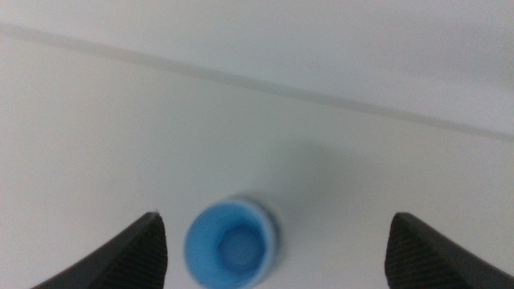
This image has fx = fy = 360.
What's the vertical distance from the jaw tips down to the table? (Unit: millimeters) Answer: 247
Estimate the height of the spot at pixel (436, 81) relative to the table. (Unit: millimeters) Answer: 77
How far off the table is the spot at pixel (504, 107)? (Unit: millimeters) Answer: 52
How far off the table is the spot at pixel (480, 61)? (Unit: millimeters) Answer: 115
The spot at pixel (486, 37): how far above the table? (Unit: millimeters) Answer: 143
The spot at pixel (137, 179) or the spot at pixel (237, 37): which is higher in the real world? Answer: spot at pixel (237, 37)
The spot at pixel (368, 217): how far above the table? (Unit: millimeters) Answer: 0
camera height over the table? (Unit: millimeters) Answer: 371
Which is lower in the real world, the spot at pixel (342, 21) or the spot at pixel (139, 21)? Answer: spot at pixel (139, 21)
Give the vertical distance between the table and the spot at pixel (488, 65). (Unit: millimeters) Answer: 112
